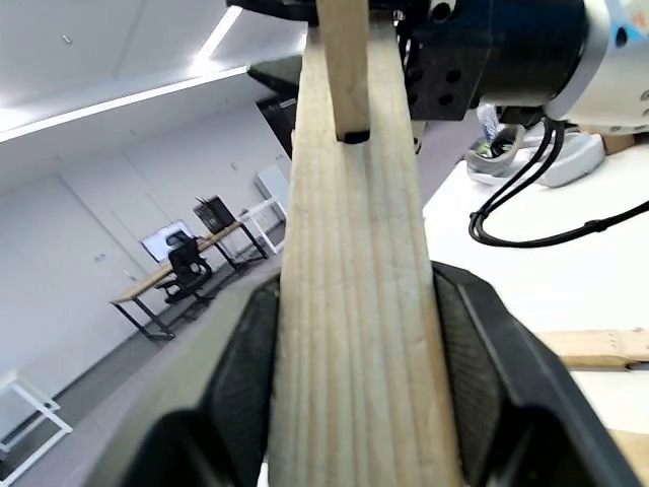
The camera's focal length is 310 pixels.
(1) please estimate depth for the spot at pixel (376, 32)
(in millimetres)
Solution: About 131 millimeters.
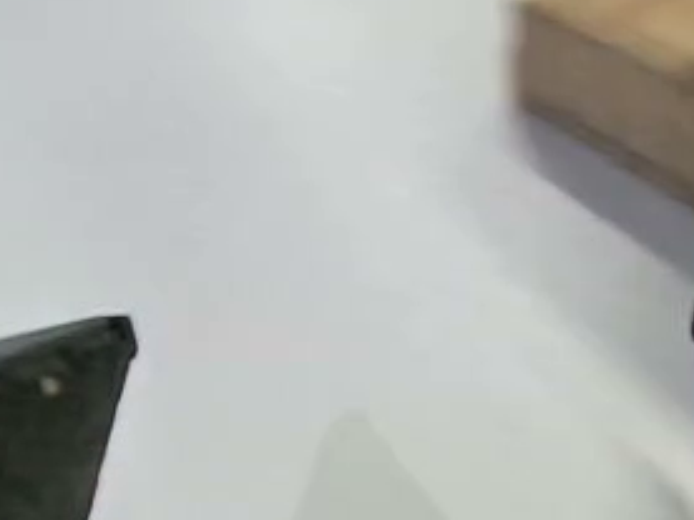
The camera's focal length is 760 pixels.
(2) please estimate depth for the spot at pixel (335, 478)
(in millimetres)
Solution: About 131 millimeters.
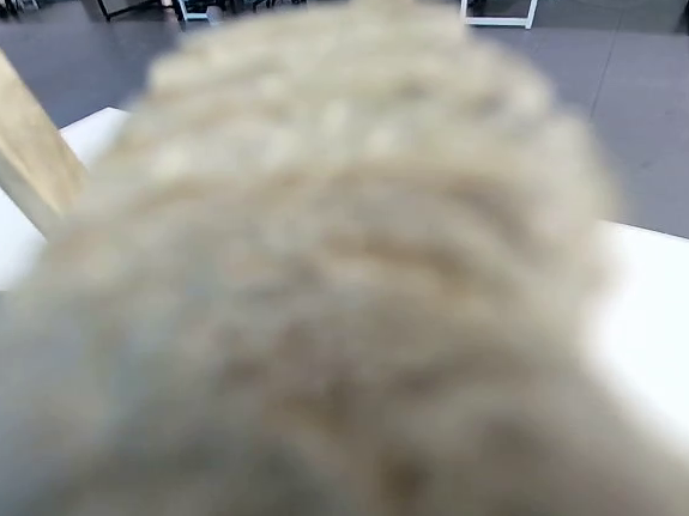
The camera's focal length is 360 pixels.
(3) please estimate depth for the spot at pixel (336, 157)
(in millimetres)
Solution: About 94 millimeters.
